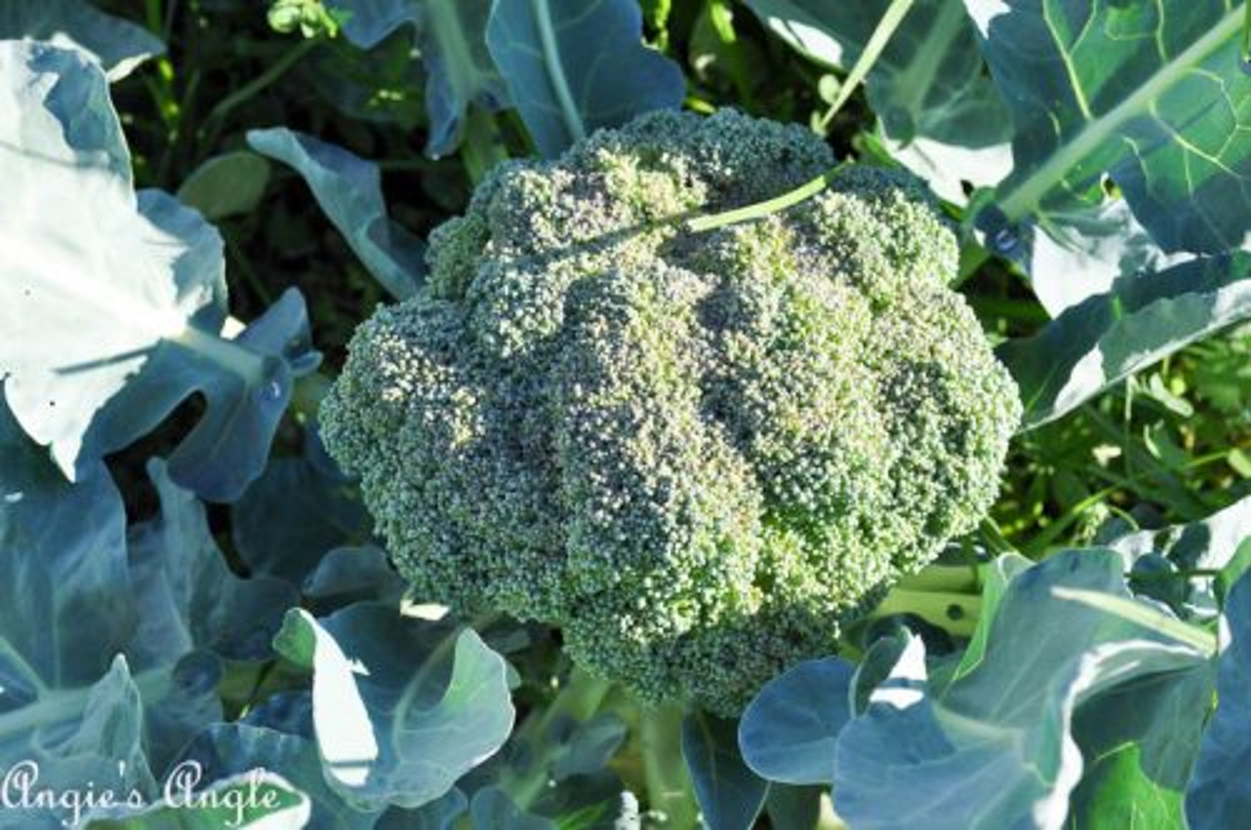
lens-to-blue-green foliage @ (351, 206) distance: 72.3 centimetres.
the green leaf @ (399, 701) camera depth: 67.6 centimetres.
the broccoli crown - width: 18.2 centimetres.
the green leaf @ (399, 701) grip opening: 6.3 centimetres.
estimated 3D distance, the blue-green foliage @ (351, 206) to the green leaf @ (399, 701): 14.9 centimetres.
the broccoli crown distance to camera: 65.2 centimetres.
